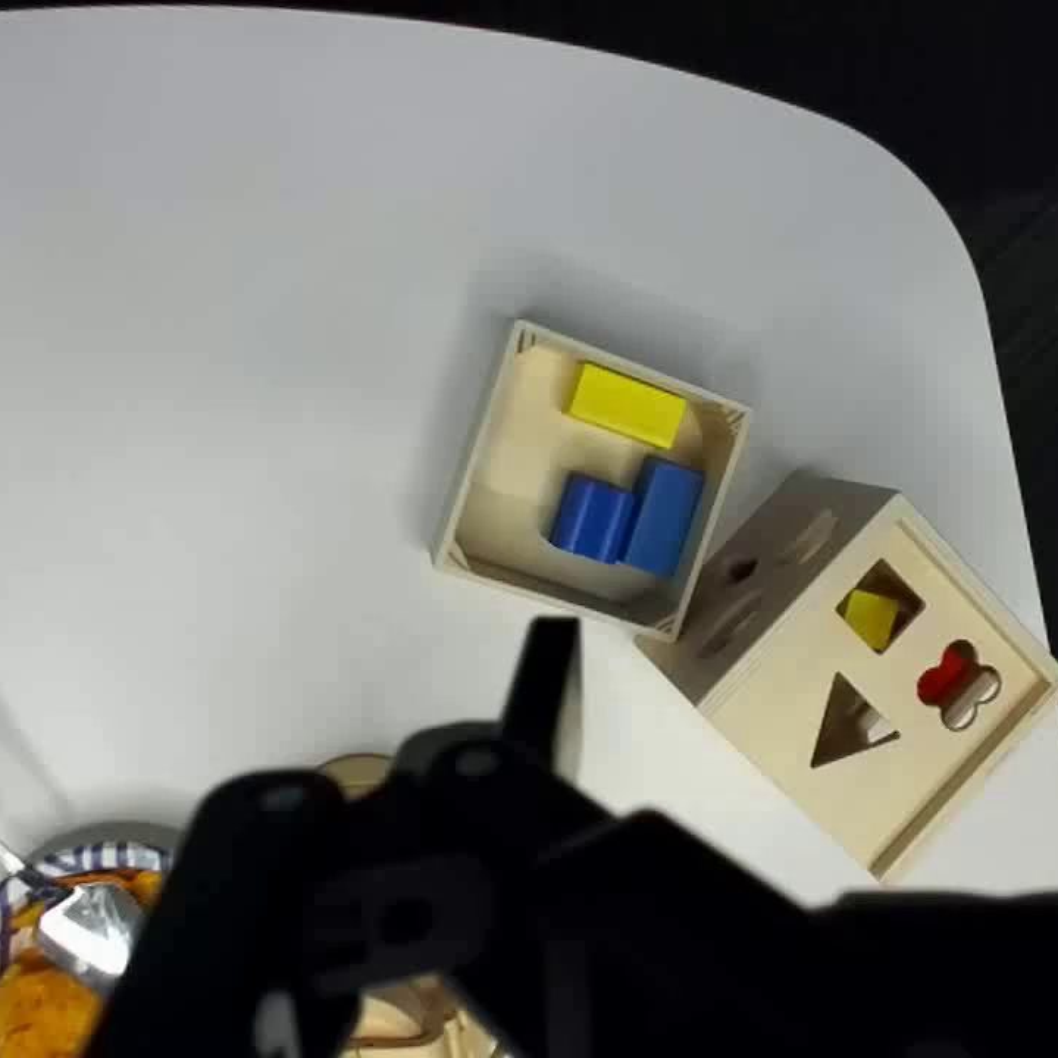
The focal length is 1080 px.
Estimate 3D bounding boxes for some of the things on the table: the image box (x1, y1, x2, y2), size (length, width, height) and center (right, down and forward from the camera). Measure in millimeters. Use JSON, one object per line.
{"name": "wooden shape sorter box", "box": [433, 320, 749, 639], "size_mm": [140, 136, 32], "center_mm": [35, -24, 592]}

